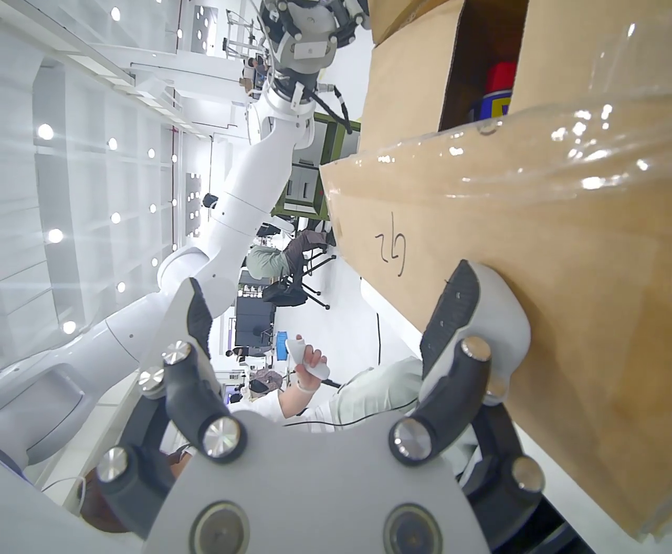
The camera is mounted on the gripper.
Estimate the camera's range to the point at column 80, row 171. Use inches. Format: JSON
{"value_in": 161.3}
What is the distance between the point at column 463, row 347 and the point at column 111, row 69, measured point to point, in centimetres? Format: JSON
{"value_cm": 652.7}
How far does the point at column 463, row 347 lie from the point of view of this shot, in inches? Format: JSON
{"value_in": 2.8}
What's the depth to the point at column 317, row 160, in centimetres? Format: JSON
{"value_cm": 173.9}
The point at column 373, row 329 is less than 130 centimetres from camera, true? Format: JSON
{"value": false}
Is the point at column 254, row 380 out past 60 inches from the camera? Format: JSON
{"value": true}
